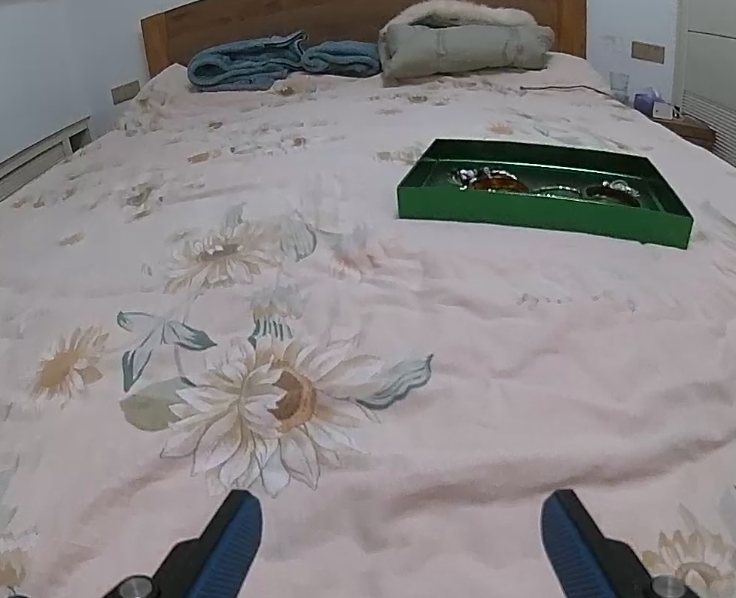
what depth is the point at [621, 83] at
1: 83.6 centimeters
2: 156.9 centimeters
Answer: 2: 156.9 centimeters
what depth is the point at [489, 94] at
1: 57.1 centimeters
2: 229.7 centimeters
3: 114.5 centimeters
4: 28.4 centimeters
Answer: 3: 114.5 centimeters
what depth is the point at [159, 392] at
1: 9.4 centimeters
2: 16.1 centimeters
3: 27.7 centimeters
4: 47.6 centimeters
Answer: 3: 27.7 centimeters
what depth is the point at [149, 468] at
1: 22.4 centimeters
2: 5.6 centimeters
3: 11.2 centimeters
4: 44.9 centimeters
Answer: 1: 22.4 centimeters
